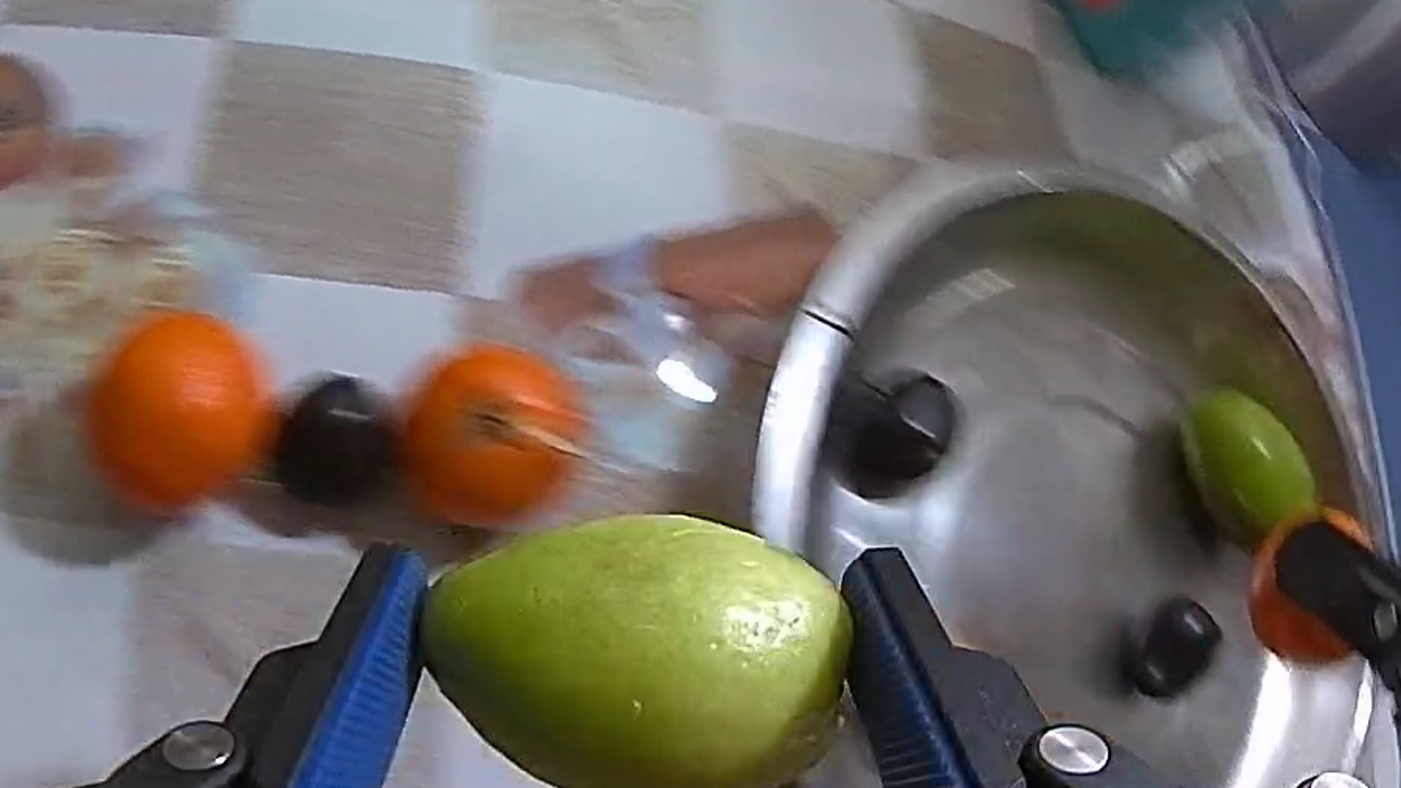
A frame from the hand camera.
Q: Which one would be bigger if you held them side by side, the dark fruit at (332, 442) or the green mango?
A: the green mango
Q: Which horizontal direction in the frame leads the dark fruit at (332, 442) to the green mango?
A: right
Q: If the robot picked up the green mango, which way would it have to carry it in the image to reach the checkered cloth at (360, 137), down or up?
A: up
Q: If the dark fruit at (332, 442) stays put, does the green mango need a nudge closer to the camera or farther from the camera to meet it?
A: farther
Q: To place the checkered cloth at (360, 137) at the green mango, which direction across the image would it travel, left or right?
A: right
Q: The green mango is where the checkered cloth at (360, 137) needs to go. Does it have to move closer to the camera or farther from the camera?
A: closer
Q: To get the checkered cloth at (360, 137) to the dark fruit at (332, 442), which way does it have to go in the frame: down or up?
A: down
